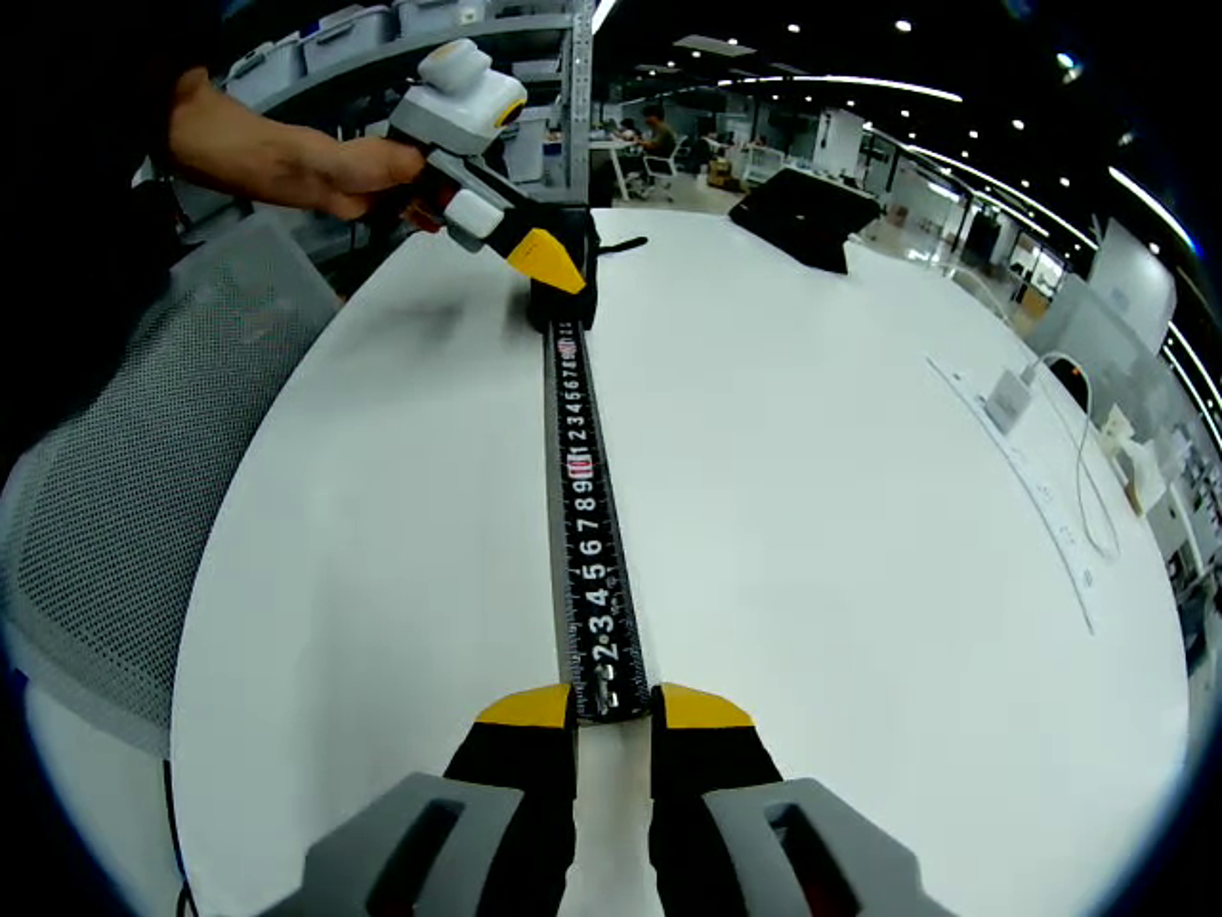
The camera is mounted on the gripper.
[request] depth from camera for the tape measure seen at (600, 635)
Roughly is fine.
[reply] 12 centimeters
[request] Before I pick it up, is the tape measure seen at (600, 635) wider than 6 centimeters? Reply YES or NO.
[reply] NO
